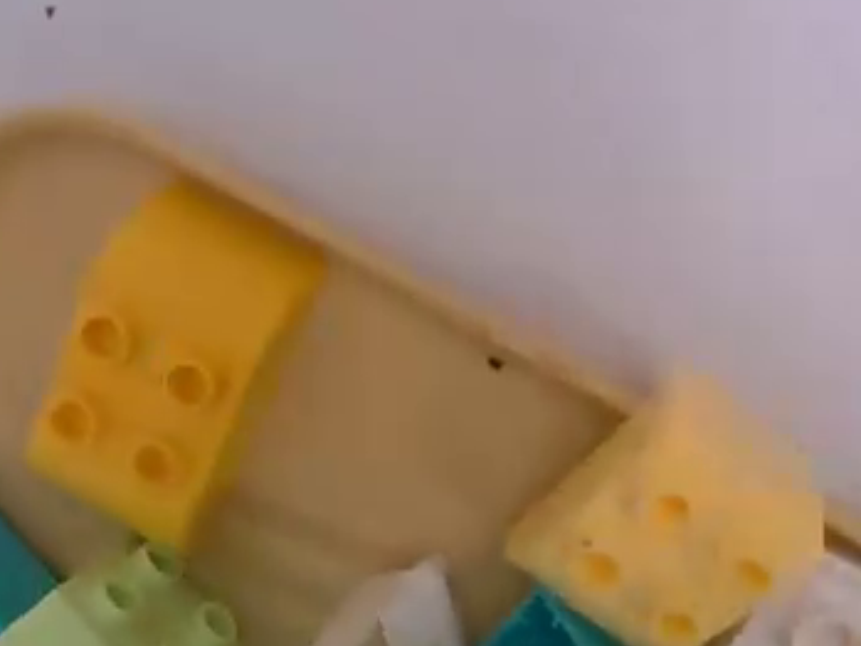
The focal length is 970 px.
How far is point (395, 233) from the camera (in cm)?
17.4
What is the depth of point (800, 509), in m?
0.149
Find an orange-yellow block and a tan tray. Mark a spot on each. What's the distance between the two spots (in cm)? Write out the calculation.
Orange-yellow block: at (178, 351), depth ≈ 16.1 cm
Tan tray: at (386, 294), depth ≈ 17.4 cm
Difference in the image plane ≈ 3.5 cm
Depth difference = 17.4 - 16.1 = 1.3 cm
Distance = √(difference in the image plane² + depth difference²) = √(3.5² + 1.3²) = 3.7 cm
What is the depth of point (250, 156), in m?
0.173
